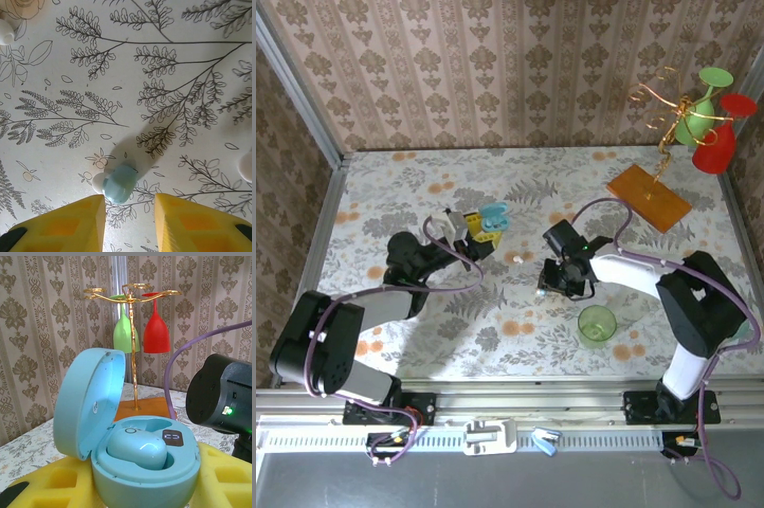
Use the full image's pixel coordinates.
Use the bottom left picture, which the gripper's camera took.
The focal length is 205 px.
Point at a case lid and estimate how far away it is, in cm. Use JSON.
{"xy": [90, 403], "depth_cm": 7.6}
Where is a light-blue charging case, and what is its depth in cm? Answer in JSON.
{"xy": [147, 471], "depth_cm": 6.1}
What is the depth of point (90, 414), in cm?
7.6
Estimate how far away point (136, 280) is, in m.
0.774
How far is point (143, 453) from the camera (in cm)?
6.6
